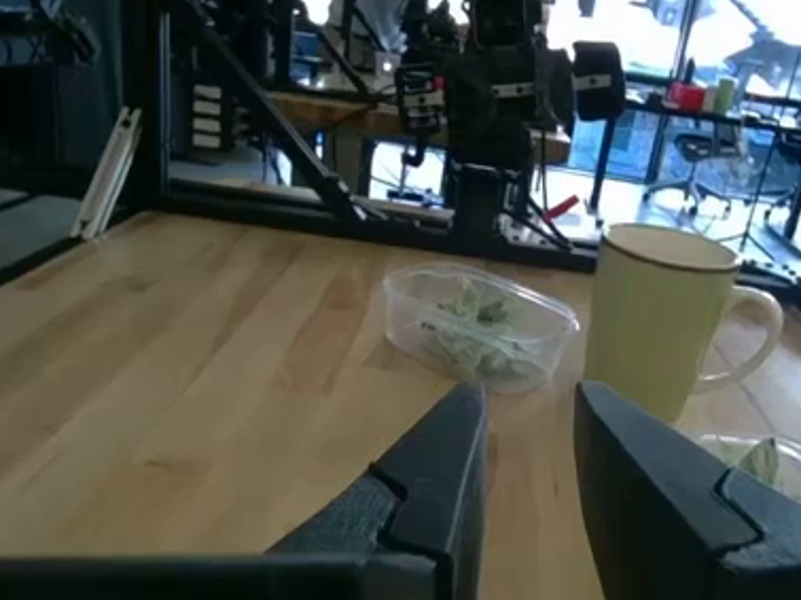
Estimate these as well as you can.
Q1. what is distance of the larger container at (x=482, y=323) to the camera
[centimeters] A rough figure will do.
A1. Estimated at 53 cm.

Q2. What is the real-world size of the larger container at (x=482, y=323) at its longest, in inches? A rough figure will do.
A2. Around 6 in, longest side.

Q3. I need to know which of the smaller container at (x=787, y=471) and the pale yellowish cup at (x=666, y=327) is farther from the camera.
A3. My answer is the pale yellowish cup.

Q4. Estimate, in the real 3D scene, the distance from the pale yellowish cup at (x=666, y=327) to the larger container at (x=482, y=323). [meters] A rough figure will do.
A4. Estimated: 0.15 m.

